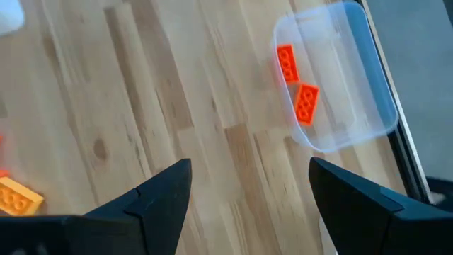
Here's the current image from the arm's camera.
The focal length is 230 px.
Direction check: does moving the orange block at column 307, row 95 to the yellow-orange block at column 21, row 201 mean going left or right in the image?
left
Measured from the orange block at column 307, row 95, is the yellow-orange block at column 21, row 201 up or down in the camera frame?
down
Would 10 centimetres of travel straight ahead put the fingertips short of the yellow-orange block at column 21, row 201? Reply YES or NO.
YES
